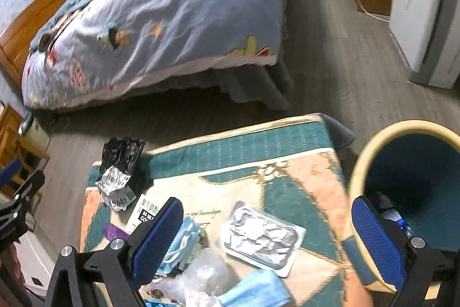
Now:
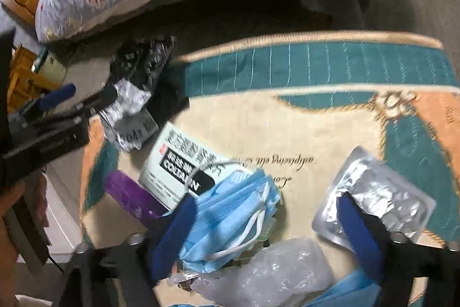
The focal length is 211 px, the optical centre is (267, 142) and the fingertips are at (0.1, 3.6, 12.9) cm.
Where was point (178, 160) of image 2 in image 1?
[148, 216]
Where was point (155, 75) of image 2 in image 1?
[131, 164]
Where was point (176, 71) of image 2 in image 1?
[144, 161]
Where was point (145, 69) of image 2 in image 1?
[125, 160]
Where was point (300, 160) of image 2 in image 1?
[213, 212]
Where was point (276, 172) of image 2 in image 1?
[201, 220]
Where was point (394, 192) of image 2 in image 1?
[264, 224]
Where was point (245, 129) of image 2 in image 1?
[184, 196]
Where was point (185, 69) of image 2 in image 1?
[149, 160]
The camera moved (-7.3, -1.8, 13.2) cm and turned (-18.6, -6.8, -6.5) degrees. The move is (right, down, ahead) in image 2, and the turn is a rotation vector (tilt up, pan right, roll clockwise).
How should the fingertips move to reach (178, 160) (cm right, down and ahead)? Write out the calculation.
Same point in image 1: (148, 216)
Lens distortion: too large to triangulate
Estimated depth: about 17.7 cm
Right of the camera: about -8.0 cm
Down from the camera: about 1.6 cm
From the fingertips = (right, down, depth) - fingertips = (-8.0, 1.6, 17.7) - (0.1, 3.6, 12.9) = (-8.1, -2.0, 4.8) cm
Between the fingers? no
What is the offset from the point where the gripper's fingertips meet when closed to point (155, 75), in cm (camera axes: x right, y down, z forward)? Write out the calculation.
Same point in image 1: (131, 164)
Lens distortion: too large to triangulate
Estimated depth: about 18.8 cm
Right of the camera: about -11.6 cm
Down from the camera: about -6.9 cm
From the fingertips = (right, down, depth) - fingertips = (-11.6, -6.9, 18.8) - (0.1, 3.6, 12.9) = (-11.7, -10.5, 5.9) cm
Between the fingers? no
